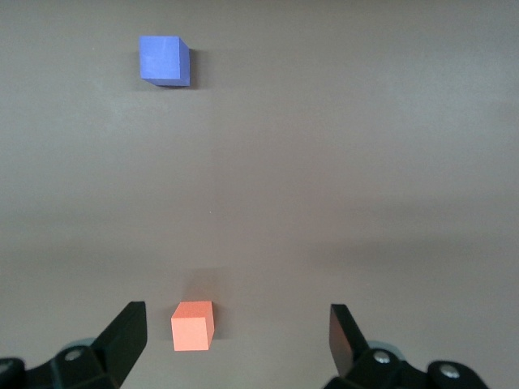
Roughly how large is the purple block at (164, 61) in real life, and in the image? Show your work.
Physical size ~ 7.8 cm
Edge pixels: (139, 61), (190, 61)
Apparent size = 190 - 139 = 51 px
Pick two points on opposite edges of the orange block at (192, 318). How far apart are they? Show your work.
Physical size ~ 8.5 cm
Edge pixels: (192, 301), (193, 350)
Apparent size = sqrt((193 - 192)**2 + (350 - 301)**2) = 49 px
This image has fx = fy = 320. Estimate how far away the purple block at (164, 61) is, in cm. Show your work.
Distance = focal length * physical size / apparent size = 320 * 7.8 / 51 = 48.9 cm
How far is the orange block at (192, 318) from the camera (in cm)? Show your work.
Distance = focal length * physical size / apparent size = 320 * 8.5 / 49 = 55.5 cm
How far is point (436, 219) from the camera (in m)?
0.561
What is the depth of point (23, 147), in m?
0.547
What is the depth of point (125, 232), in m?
0.574
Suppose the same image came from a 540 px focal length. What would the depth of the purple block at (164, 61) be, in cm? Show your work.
Distance = focal length * physical size / apparent size = 540 * 7.8 / 51 = 82.6 cm
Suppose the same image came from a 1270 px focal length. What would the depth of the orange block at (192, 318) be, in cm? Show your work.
Distance = focal length * physical size / apparent size = 1270 * 8.5 / 49 = 220.3 cm
